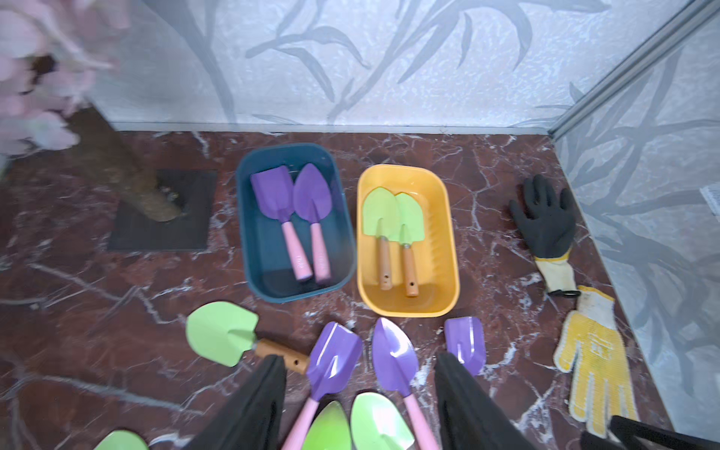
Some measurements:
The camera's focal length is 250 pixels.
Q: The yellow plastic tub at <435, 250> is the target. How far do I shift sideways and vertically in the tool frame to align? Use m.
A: 0.146 m right / 0.168 m down.
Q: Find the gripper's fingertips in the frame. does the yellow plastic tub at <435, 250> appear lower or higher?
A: Higher.
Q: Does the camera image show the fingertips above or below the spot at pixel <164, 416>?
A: Above.
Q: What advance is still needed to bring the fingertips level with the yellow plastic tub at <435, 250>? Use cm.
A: 34.0 cm.
